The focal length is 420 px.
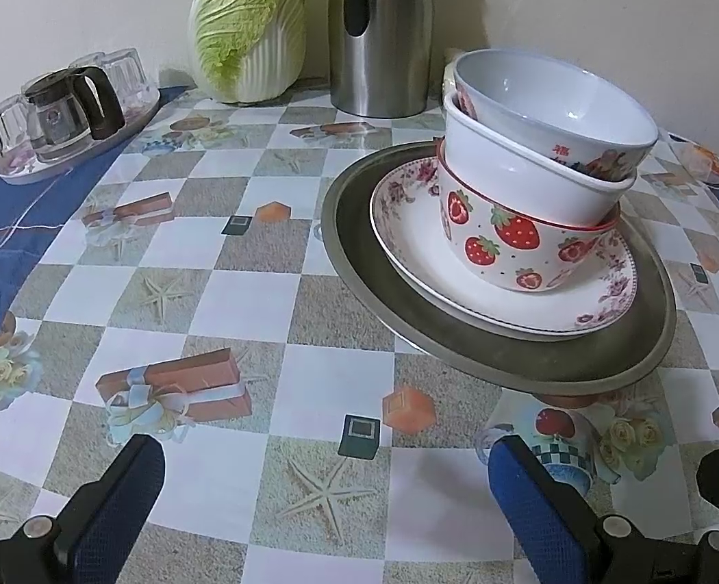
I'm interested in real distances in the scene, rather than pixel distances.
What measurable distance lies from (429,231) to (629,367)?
0.156 metres

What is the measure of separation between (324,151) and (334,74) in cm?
14.1

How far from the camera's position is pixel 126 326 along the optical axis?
25.9cm

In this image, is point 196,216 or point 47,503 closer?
point 47,503

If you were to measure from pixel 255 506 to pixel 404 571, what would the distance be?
81mm

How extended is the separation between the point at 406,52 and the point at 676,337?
0.408 meters

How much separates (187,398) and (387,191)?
183mm

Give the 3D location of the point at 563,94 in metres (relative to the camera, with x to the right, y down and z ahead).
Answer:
(0.129, -0.125, 0.221)

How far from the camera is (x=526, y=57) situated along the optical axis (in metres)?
0.221

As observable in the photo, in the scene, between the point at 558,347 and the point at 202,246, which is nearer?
the point at 558,347

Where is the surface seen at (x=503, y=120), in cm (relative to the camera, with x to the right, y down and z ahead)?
(6.5, -7.6, 16.8)

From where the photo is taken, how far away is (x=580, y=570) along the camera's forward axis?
0.188ft

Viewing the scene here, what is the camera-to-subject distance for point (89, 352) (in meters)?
0.243

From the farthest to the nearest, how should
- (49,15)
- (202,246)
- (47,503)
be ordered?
1. (49,15)
2. (202,246)
3. (47,503)

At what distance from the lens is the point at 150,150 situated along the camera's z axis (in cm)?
42.6

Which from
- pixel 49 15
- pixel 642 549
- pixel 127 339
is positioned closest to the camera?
pixel 642 549

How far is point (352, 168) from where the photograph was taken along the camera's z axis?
280 millimetres

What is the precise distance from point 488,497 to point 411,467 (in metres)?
0.045

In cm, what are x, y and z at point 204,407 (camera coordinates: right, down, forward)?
(-8.8, 6.6, 22.3)

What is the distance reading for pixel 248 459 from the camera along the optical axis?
8.03 inches

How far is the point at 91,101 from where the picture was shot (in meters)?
0.405

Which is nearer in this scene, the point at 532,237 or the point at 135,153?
the point at 532,237

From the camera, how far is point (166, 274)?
29.4 centimetres
